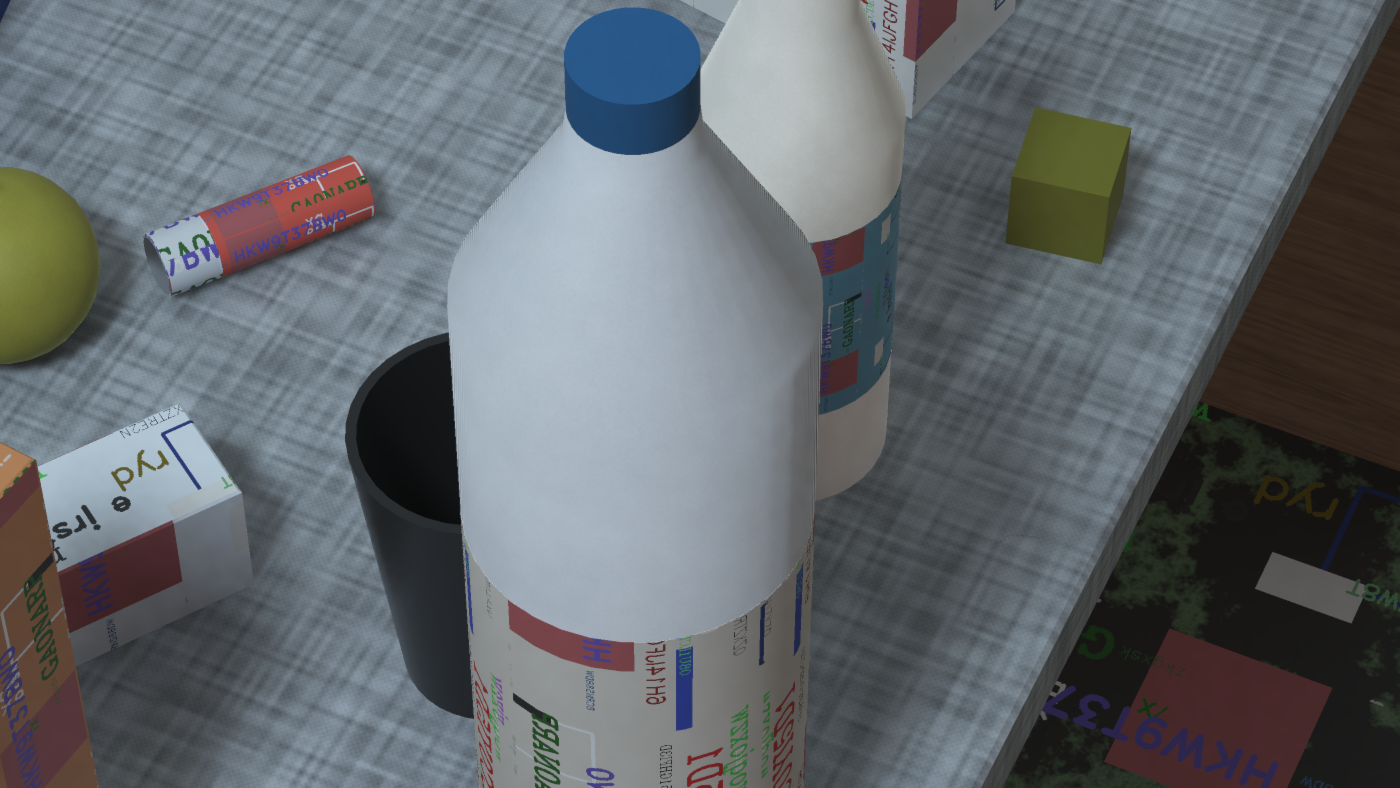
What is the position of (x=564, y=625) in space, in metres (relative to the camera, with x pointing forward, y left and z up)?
(0.984, 0.033, -0.056)

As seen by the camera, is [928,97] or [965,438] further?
[928,97]

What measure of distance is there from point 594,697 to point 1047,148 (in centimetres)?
32.7

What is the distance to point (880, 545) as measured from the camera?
3.934ft

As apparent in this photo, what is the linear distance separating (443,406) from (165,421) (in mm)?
90

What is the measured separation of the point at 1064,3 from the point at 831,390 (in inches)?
9.07

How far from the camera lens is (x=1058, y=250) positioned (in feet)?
4.17

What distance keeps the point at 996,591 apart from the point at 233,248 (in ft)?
0.85

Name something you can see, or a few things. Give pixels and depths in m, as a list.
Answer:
- battery (259, 225): 1.255 m
- cube (1067, 185): 1.251 m

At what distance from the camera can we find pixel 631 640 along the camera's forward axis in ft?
3.22

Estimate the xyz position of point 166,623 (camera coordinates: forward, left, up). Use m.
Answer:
(1.178, 0.154, -0.066)

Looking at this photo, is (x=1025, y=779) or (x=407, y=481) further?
(x=1025, y=779)

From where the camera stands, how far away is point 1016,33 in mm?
1336

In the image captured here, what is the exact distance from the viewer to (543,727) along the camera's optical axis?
1022mm

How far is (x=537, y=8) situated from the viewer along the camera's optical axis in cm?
134.3

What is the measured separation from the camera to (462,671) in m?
1.14

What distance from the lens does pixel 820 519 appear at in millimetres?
1205

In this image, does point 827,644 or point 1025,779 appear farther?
point 1025,779
